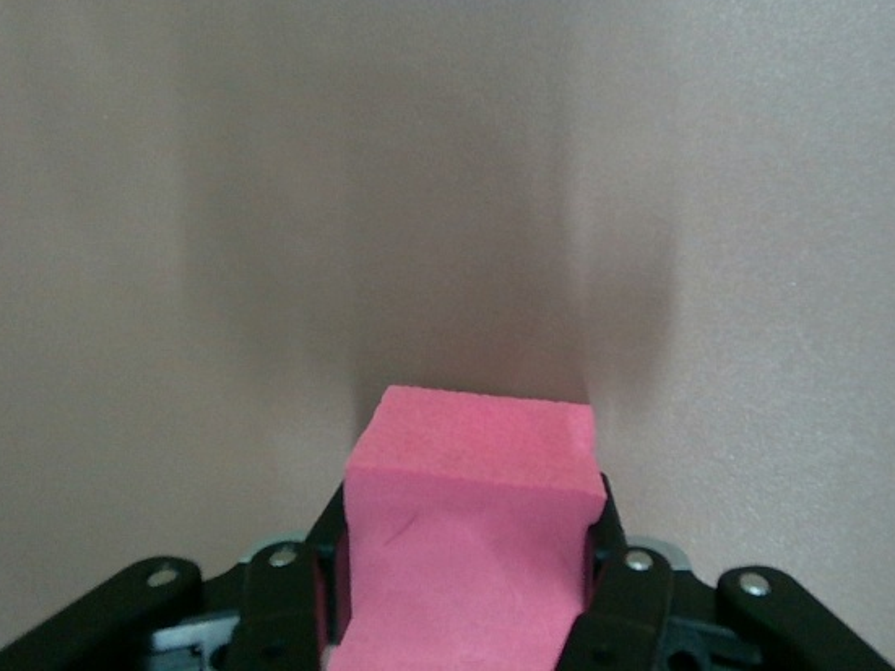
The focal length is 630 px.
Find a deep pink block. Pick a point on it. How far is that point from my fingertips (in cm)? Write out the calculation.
Where the fingertips would meet: pixel (477, 526), depth ≈ 16.4 cm
Deep pink block: pixel (473, 491), depth ≈ 12.9 cm
Ahead = object depth − fingertip depth = 12.9 − 16.4 = -3.5 cm
Right of the fingertips ≈ 0.1 cm
Down from the fingertips ≈ -2.0 cm
Straight-line distance = √(ahead² + right² + down²) = √((-3.5)² + 0.1² + (-2.0)²) = 4.0 cm
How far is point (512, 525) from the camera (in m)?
0.130
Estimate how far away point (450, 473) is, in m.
0.130
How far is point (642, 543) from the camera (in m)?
0.179
